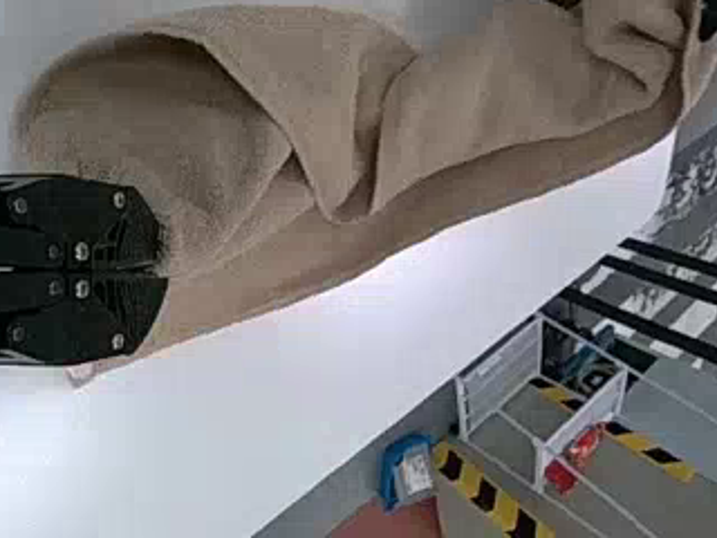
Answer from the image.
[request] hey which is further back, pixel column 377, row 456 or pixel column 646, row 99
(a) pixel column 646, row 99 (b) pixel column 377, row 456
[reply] b
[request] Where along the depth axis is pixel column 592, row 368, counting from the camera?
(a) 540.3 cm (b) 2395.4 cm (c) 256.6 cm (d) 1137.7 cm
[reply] c
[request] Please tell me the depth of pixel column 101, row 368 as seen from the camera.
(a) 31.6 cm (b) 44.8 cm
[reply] a
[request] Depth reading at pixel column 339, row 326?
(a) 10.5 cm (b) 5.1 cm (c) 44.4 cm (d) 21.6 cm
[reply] c
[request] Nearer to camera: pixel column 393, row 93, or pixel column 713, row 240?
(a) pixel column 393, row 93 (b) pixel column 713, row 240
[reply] a
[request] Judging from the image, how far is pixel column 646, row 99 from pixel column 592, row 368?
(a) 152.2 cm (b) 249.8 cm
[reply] b
